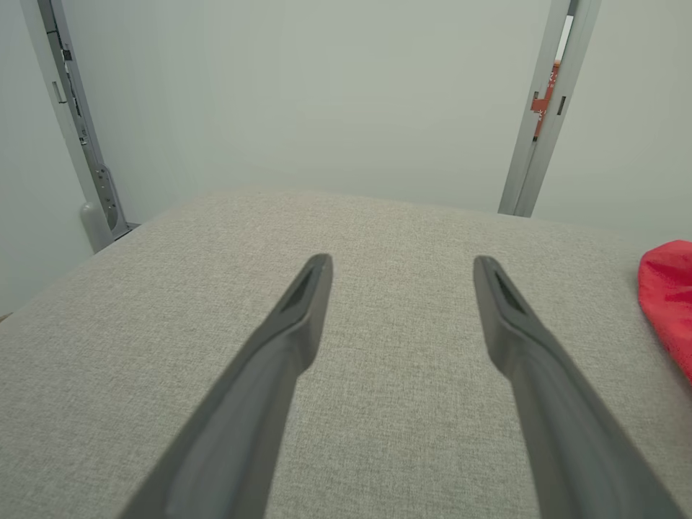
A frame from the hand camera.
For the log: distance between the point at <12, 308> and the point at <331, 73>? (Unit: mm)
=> 677 mm
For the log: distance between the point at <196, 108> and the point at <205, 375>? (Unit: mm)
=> 713 mm
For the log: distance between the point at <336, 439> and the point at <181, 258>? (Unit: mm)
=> 238 mm
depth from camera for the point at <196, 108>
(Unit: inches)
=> 30.8 in
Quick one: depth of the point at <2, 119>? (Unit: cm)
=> 53.8 cm
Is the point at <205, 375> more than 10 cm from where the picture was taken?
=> Yes
